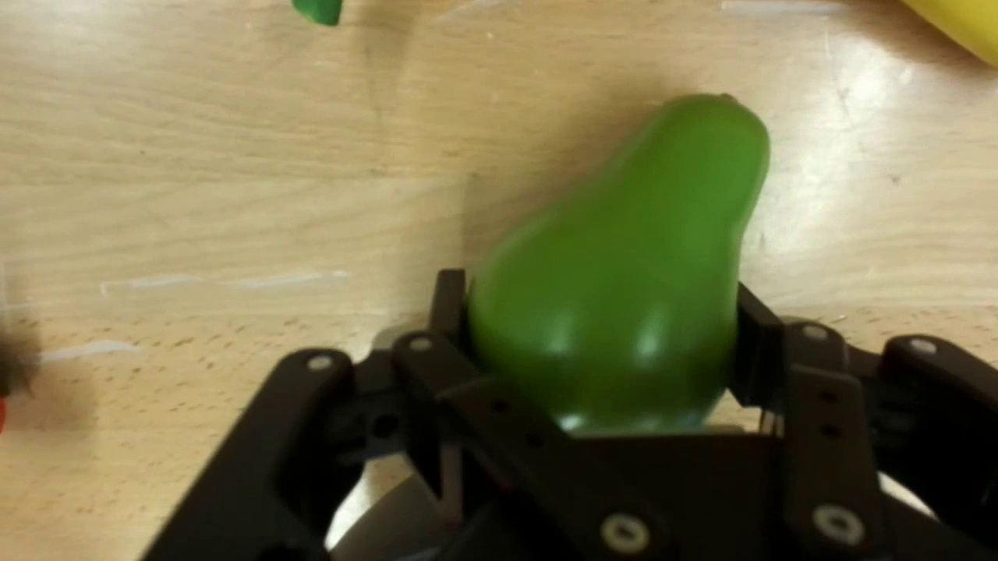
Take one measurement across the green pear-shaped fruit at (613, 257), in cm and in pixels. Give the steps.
True size ≈ 5.4 cm
Endpoints: (506, 239), (738, 279)
Apparent size = sqrt((738 - 506)^2 + (279 - 239)^2) = 235 px
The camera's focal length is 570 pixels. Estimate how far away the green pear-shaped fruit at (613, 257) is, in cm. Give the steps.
Depth = focal length * true size / apparent size = 570 * 5.4 / 235 = 13.1 cm
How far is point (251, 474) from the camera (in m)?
0.083
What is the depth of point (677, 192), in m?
0.130
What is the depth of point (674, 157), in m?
0.133
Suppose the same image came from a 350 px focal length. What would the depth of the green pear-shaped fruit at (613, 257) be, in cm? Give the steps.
Depth = focal length * true size / apparent size = 350 * 5.4 / 235 = 8.0 cm
